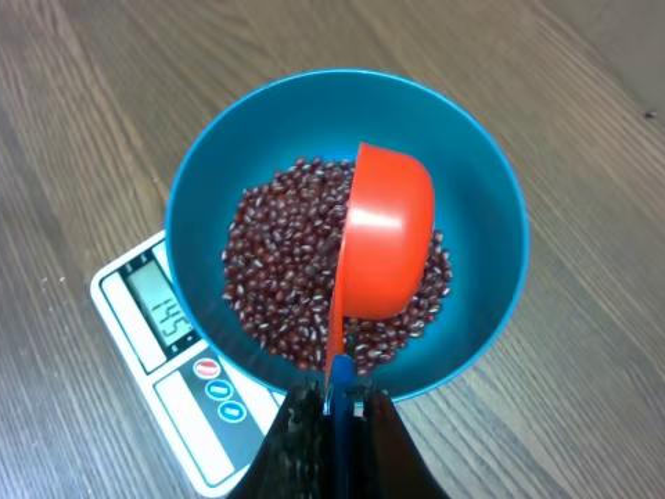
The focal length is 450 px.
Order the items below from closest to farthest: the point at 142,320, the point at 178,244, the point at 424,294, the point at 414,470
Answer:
the point at 414,470, the point at 178,244, the point at 424,294, the point at 142,320

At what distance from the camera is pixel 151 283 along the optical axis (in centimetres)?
28.2

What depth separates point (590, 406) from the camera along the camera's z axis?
28.5 centimetres

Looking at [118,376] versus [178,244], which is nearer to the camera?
[178,244]

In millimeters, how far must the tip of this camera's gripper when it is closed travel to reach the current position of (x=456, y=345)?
134

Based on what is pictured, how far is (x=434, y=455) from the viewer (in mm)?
272

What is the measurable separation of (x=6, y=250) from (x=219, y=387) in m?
0.174

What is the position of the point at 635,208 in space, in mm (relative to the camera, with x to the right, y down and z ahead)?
(235, -32, 335)

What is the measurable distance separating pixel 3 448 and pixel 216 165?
0.676 feet

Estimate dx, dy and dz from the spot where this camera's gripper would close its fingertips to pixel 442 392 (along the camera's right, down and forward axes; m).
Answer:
(0.066, 0.057, 0.190)

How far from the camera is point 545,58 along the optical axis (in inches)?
14.92

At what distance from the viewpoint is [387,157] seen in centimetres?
15.2

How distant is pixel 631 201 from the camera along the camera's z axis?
33.7 centimetres

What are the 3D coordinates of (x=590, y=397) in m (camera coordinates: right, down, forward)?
(0.171, 0.097, 0.287)

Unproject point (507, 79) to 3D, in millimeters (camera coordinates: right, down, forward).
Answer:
(148, -143, 369)

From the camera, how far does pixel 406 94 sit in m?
0.237

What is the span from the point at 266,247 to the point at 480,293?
11.6 cm

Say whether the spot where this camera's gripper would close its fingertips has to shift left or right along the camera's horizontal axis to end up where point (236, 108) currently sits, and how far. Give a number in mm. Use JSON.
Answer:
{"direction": "left", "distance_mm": 52}

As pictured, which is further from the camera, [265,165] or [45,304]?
[45,304]

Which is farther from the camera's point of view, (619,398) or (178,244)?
(619,398)

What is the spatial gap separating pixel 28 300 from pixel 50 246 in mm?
37

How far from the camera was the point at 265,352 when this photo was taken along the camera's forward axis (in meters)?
0.226

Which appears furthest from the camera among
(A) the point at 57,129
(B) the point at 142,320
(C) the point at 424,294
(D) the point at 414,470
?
(A) the point at 57,129

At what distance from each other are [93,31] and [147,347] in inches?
10.37

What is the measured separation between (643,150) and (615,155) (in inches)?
1.04

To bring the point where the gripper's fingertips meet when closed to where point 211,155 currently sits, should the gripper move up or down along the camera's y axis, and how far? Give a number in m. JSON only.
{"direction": "up", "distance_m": 0.081}

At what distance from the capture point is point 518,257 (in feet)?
0.676
